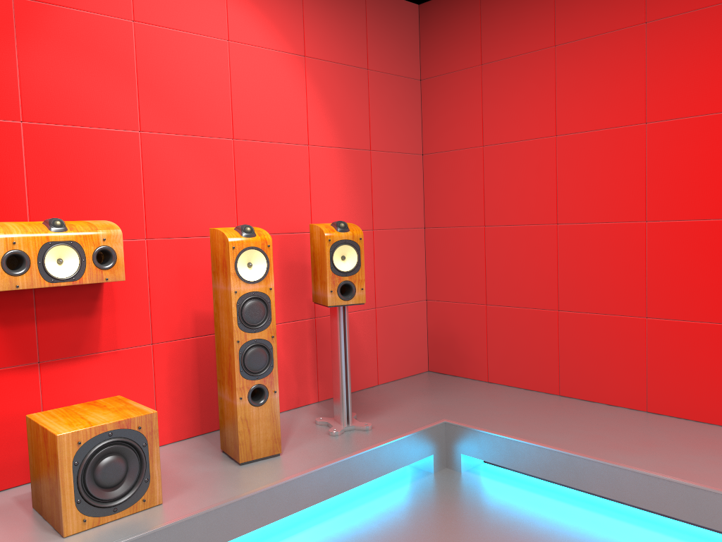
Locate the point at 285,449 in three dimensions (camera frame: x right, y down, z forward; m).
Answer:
(-0.35, 0.83, 2.92)

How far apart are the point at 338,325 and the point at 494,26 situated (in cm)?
209

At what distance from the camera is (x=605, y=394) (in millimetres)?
3451

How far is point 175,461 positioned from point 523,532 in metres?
1.54

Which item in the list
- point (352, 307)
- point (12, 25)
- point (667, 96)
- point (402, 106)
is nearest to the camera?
point (12, 25)

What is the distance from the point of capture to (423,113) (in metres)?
4.24

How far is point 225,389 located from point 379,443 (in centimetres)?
76

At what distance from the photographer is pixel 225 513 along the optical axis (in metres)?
2.36

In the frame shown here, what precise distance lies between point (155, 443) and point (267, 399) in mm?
572

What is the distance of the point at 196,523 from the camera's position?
2.28 metres

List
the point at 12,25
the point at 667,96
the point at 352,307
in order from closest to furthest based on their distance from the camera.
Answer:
1. the point at 12,25
2. the point at 667,96
3. the point at 352,307

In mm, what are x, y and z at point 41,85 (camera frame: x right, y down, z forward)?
(-1334, -772, 2608)

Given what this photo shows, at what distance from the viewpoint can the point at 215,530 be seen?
2.34 metres

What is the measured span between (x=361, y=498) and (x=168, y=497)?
93 centimetres

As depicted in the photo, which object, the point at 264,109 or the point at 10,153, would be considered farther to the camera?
the point at 264,109

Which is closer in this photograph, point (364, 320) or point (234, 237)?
point (234, 237)

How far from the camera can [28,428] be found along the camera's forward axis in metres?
2.34

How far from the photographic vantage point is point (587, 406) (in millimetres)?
3424

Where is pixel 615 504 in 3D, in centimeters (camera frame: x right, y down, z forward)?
(114, 104, 280)

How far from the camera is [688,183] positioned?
3.06 m

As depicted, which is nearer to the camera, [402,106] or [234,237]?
[234,237]

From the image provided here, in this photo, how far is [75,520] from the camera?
2.16 meters

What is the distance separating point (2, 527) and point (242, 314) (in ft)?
3.80
